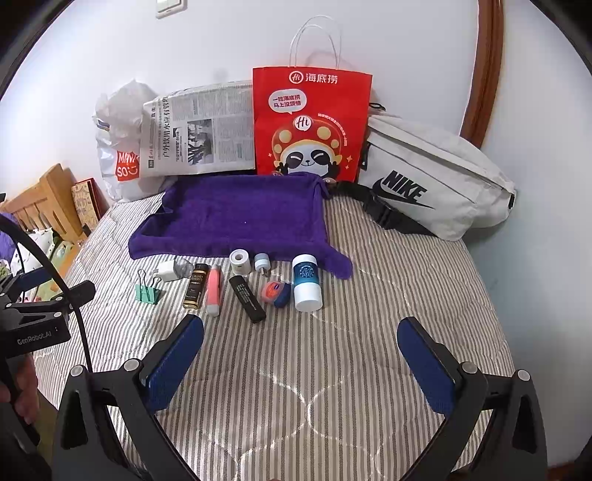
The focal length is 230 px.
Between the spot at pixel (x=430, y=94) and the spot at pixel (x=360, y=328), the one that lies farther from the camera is the spot at pixel (x=430, y=94).
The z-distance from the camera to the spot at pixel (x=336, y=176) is 0.490 m.
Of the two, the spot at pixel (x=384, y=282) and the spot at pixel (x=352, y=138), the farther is the spot at pixel (x=352, y=138).
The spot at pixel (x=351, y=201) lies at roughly 0.485 m from the camera.
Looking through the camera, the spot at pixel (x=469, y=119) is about 0.428 m away.
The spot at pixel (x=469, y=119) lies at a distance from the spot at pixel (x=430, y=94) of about 0.139 m.
